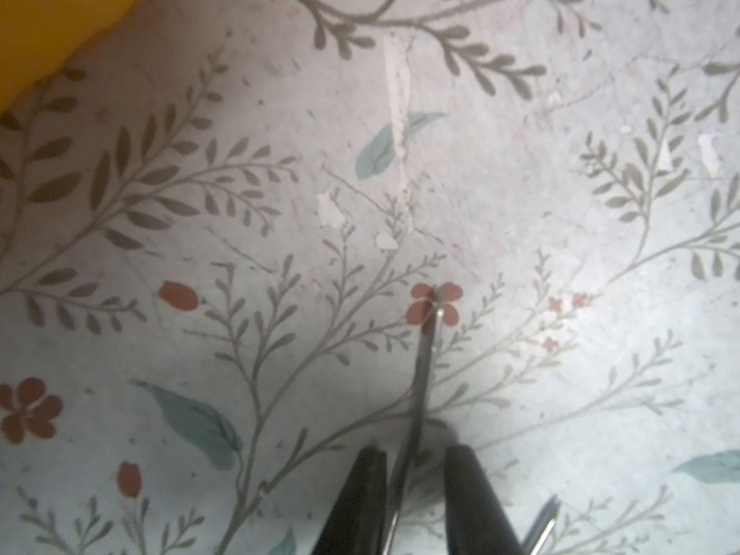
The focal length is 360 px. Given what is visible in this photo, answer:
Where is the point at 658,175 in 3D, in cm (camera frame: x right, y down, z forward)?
(7.0, -2.3, 7.9)

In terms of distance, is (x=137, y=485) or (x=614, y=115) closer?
(x=614, y=115)

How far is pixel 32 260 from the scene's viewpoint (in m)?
0.094

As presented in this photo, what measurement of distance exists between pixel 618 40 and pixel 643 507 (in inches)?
4.56

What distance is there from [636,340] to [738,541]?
69 millimetres

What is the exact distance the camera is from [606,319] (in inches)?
3.42

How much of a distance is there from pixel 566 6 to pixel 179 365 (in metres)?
0.121

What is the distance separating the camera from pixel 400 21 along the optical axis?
7.7 cm

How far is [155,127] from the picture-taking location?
8.6 cm

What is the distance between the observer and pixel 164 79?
0.084 meters

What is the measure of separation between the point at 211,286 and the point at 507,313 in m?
0.073

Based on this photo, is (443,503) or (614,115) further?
(443,503)

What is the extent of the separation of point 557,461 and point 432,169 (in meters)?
0.081

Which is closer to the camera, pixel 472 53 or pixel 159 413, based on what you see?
pixel 472 53

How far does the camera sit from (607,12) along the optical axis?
0.241 feet

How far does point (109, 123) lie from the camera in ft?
0.283

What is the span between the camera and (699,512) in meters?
0.095

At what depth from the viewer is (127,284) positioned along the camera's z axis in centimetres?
9.3

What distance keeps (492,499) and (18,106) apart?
0.129 meters

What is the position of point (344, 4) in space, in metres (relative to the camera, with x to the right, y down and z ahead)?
(-0.005, -0.056, 0.078)

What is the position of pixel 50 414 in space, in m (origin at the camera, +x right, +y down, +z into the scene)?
(-0.078, 0.032, 0.101)
